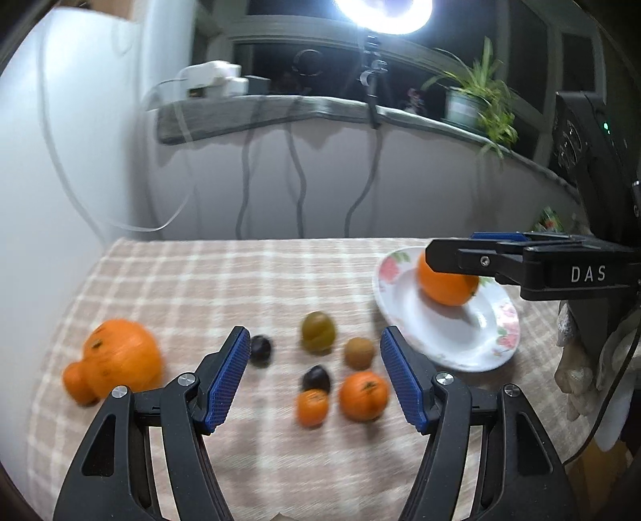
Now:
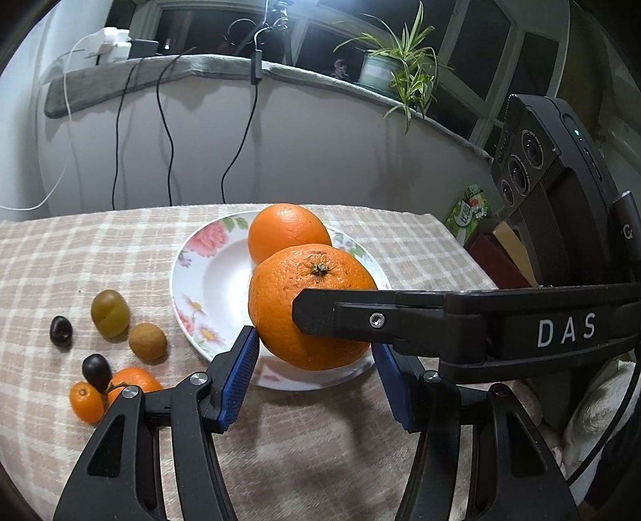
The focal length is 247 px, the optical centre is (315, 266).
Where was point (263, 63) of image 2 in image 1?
[377, 108]
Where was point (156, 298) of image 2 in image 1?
[348, 318]
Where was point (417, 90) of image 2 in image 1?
[504, 132]
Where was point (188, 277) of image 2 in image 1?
[387, 300]
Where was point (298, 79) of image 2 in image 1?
[407, 122]
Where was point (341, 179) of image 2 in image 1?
[443, 212]
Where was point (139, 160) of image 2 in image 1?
[265, 193]
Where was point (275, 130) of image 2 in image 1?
[390, 169]
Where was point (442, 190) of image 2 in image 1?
[523, 216]
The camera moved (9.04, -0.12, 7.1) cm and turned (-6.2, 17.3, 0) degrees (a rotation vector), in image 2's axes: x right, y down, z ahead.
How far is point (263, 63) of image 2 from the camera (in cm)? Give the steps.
Match in image 1: (377, 108)
Lens distortion: too large to triangulate
Estimated depth ≈ 30.0 cm
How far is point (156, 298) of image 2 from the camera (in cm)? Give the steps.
Match in image 1: (348, 318)
Lens distortion: too large to triangulate
Estimated depth ≈ 17.1 cm
